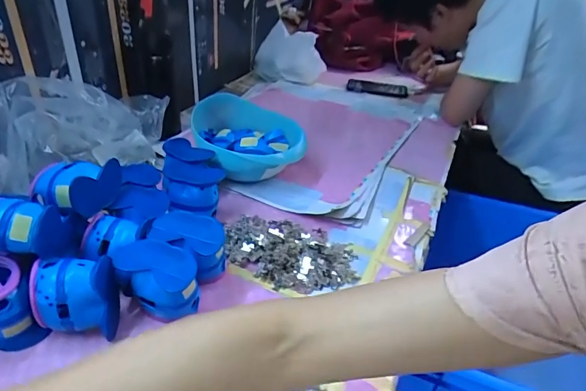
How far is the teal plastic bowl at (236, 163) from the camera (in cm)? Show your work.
Edges: (193, 110), (303, 157)
Physical size ~ 21.6 cm
Apparent size = sqrt((303 - 193)**2 + (157 - 110)**2) = 120 px
Focal length ~ 410 px
Depth = focal length * physical size / apparent size = 410 * 21.6 / 120 = 73.8 cm
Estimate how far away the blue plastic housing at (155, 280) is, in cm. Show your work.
Edges: (113, 265), (196, 265)
Physical size ~ 9.8 cm
Apparent size = 196 - 113 = 83 px
Depth = focal length * physical size / apparent size = 410 * 9.8 / 83 = 48.4 cm
